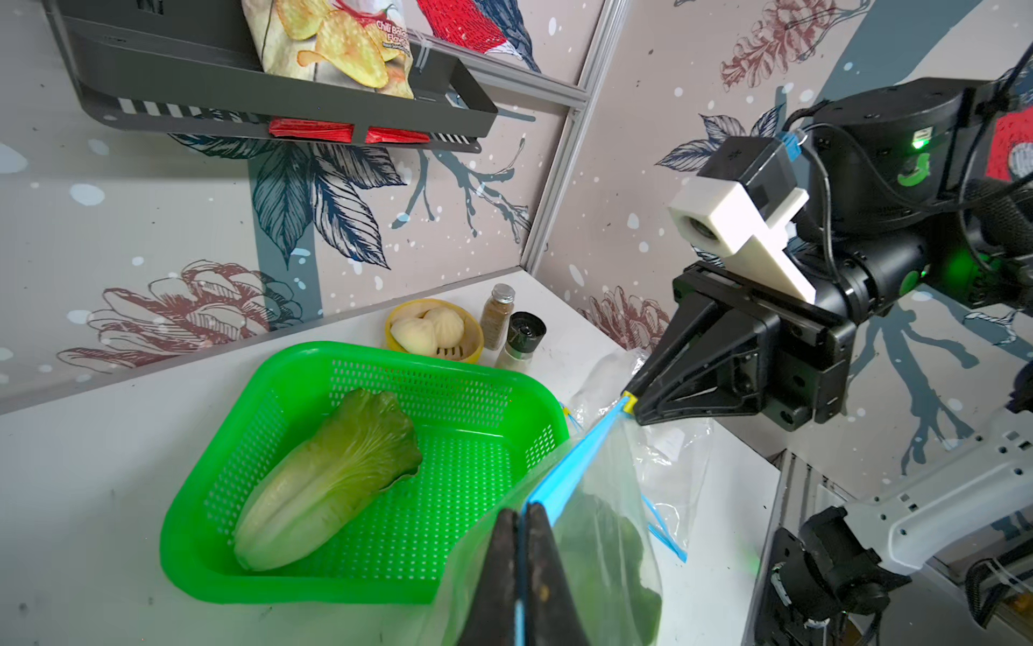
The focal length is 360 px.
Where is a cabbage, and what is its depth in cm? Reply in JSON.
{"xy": [360, 451], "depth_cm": 36.7}
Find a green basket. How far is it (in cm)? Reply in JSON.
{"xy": [486, 415], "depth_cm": 53.9}
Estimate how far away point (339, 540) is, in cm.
39.1
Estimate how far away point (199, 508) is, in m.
0.30
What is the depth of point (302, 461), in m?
0.35
